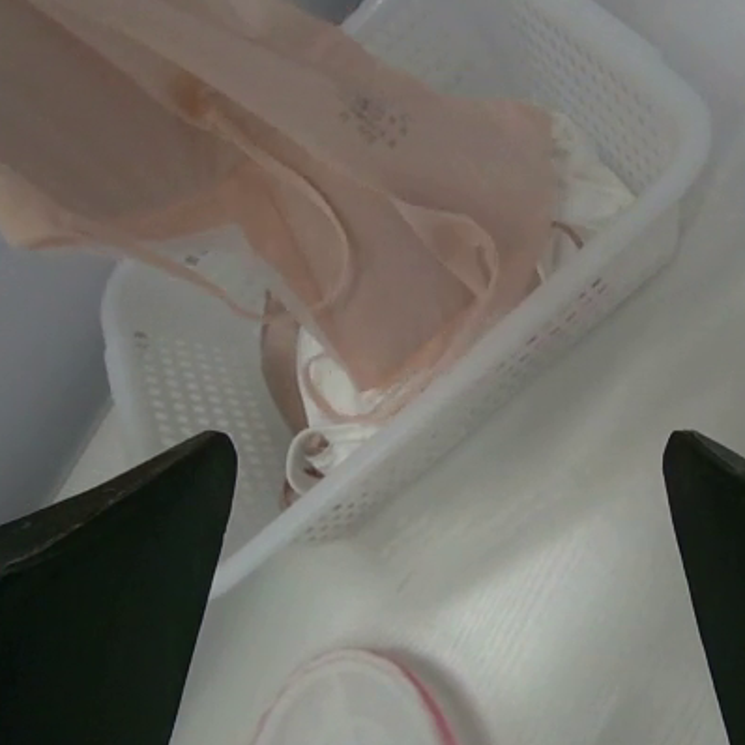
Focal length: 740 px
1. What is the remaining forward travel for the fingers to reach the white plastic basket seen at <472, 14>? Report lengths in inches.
The white plastic basket is 14.8 inches ahead.
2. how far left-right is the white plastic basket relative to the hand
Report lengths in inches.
Should be 0.4 inches right.
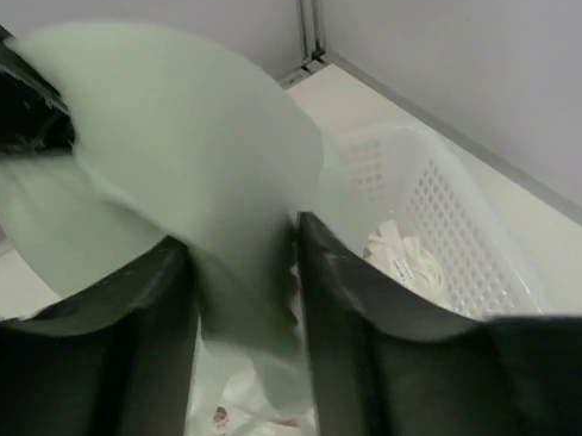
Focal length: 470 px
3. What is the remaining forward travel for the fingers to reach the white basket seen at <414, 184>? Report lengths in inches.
The white basket is 7.9 inches ahead.
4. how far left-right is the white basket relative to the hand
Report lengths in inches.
Should be 6.2 inches right.
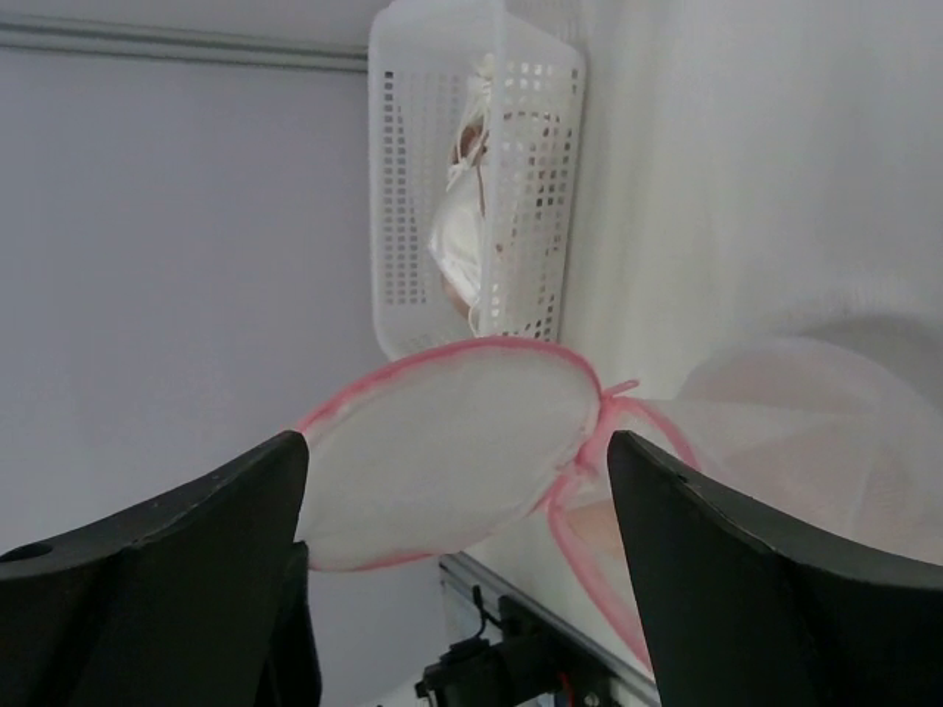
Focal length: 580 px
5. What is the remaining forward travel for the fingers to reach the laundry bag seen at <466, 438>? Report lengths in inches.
The laundry bag seen at <466, 438> is 1.9 inches ahead.
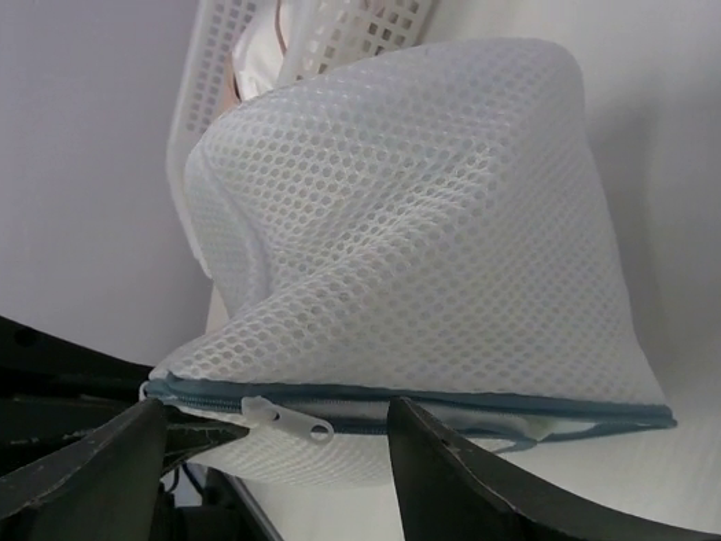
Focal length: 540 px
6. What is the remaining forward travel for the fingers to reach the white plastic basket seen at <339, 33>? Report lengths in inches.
The white plastic basket is 10.9 inches ahead.
